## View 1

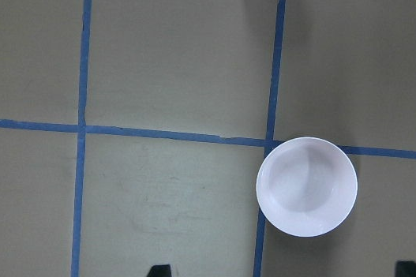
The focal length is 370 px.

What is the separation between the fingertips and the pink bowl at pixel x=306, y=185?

31.8 centimeters

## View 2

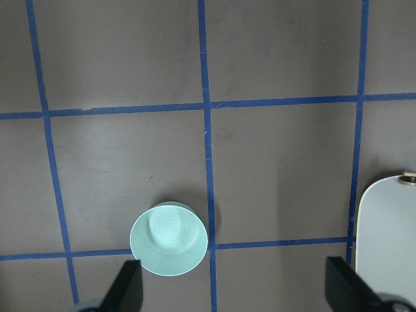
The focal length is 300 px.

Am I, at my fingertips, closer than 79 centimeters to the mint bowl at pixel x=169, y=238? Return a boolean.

true

